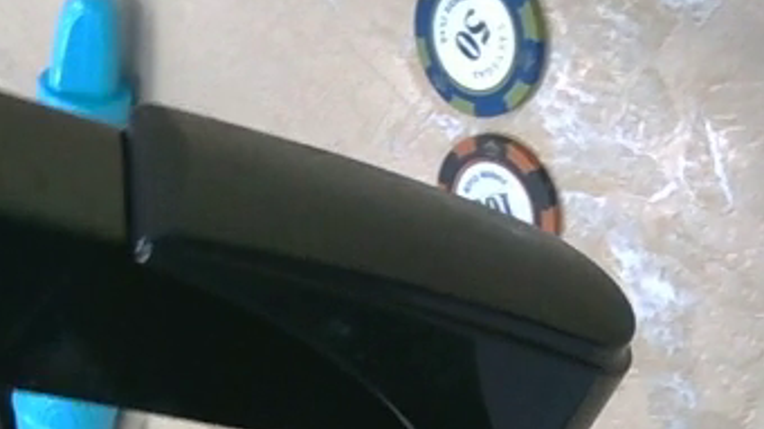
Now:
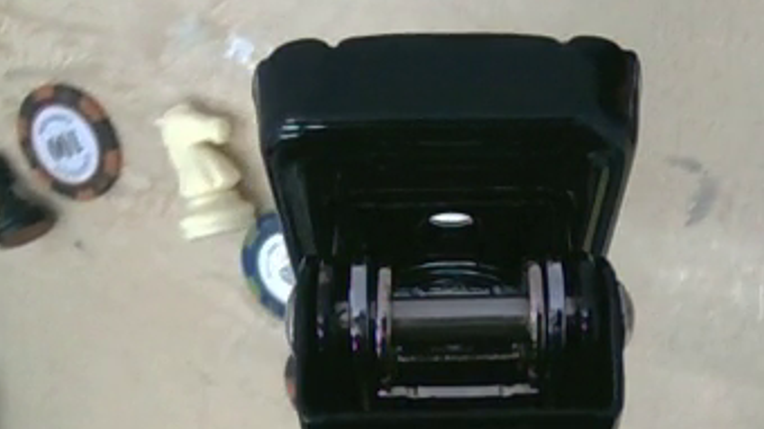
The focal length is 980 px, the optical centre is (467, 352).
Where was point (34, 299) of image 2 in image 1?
[198, 31]
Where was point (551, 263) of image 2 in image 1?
moved
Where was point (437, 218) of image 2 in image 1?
moved
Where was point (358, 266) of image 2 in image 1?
moved
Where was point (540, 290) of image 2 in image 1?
moved
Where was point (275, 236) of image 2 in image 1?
out of view
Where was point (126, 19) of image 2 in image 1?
out of view
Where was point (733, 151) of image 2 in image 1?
out of view
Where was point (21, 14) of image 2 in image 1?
out of view
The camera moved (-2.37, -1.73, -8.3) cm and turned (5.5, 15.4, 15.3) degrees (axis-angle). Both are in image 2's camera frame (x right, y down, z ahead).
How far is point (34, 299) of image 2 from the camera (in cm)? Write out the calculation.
Same point in image 1: (198, 31)
Lens distortion: small
Corrected for the turn = (198, 31) rotated by (-5.5, -15.4, -15.3) degrees = (-177, 224)
Shift in x = -177 - 34 = -211 px
Pixels from centre = -177 - 467 = -644 px
Depth = (focal length * move right - pixels from centre * move ahead) / shift = (980 * (-2.37) - (-644) * (-8.3)) / (-211) = (-2322.6 - 5345.2) / (-211) = -7667.8 / (-211) = 36.3 cm
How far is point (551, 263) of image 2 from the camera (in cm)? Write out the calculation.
Same point in image 1: it moved, so can't triangulate
Depth by eye: about 8.1 cm
